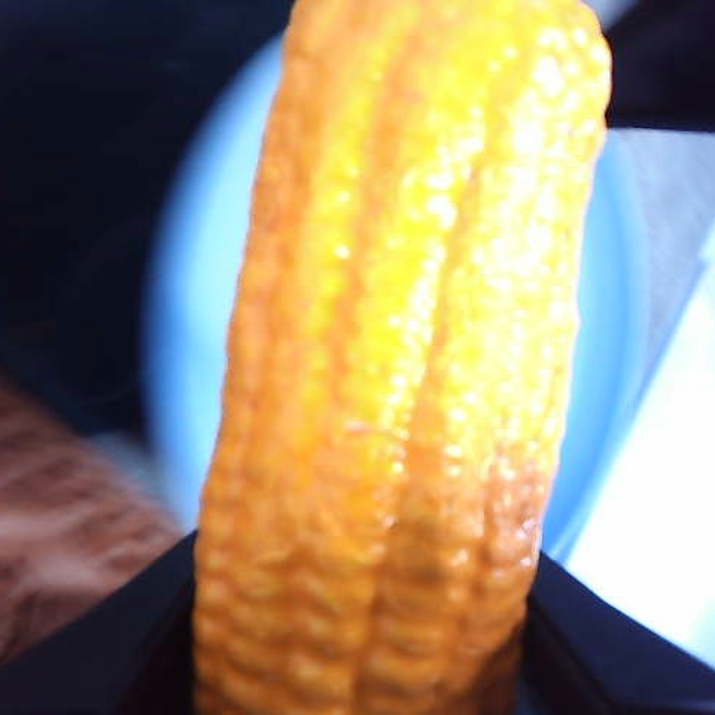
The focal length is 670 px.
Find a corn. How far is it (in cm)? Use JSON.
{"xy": [401, 371], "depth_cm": 7.2}
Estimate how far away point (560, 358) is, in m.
0.080
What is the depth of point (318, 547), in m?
0.073
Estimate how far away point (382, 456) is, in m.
0.072
